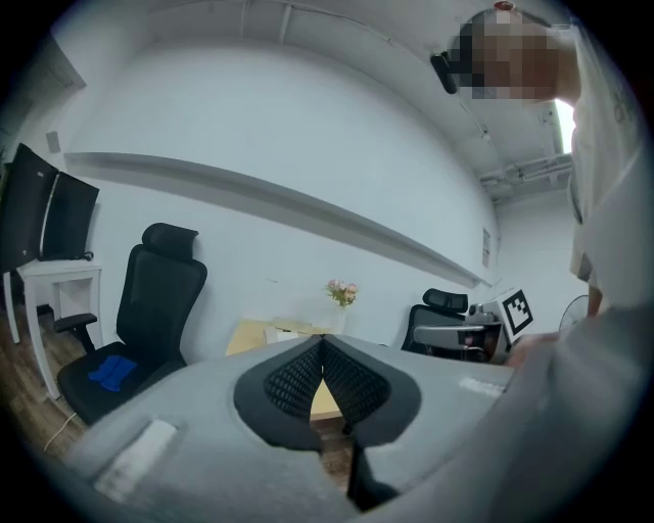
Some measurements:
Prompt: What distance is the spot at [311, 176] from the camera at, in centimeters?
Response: 80.0

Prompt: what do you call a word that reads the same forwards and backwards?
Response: it's called a palindrome.

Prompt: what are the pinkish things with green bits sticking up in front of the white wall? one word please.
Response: flowers

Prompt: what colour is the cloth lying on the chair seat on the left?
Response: bright blue

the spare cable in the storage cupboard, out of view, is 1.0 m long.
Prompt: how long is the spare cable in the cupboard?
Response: 1.0 m

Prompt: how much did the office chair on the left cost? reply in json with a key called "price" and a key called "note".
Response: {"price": null, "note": "can't tell the price from a photo"}

